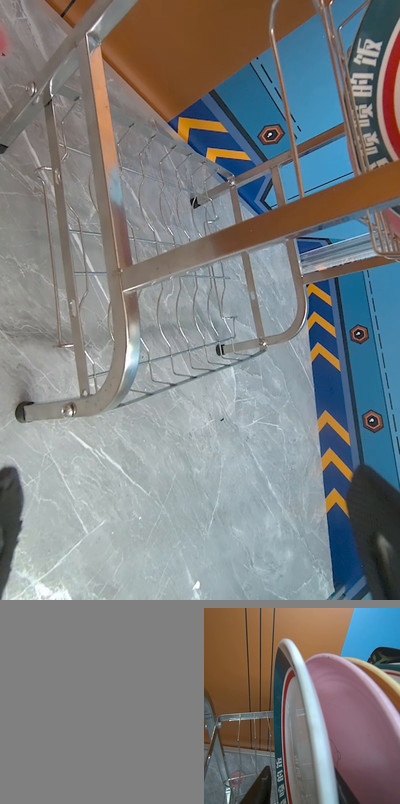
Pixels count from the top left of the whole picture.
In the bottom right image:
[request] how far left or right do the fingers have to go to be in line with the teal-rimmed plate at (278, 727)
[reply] 3.4 centimetres left
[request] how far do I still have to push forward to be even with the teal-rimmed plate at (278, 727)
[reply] 11.5 centimetres
